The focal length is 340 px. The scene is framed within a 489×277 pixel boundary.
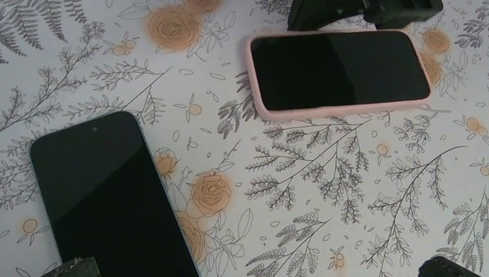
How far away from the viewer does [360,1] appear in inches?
8.74

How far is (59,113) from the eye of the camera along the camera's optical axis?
24.2 centimetres

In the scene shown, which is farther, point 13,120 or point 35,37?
point 35,37

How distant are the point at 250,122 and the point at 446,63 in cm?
19.9

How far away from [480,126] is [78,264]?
32.2 centimetres

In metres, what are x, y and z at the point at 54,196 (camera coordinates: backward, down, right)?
(-0.209, 0.036, -0.118)

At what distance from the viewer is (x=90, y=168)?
21.9 cm

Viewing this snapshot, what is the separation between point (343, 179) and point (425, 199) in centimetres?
6.6

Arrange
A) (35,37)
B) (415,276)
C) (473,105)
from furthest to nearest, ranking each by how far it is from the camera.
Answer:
1. (473,105)
2. (35,37)
3. (415,276)

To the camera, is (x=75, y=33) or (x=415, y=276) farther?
(x=75, y=33)

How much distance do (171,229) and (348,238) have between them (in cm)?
12.1

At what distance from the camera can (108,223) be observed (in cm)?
20.8

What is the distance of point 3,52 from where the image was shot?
0.255 m

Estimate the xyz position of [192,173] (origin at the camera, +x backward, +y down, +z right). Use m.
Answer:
(-0.237, 0.024, -0.036)

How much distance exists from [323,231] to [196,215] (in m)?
0.088

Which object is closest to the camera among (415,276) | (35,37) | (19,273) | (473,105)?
(19,273)

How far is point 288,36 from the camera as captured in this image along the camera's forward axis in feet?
0.942

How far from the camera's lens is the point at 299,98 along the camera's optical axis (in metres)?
0.265

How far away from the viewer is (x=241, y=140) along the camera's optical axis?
252 mm

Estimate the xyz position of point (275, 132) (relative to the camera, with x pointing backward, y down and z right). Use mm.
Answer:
(-259, -4, 24)

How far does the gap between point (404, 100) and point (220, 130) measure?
15.4 centimetres

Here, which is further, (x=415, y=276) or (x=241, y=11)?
(x=241, y=11)

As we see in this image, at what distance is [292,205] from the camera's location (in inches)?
9.31
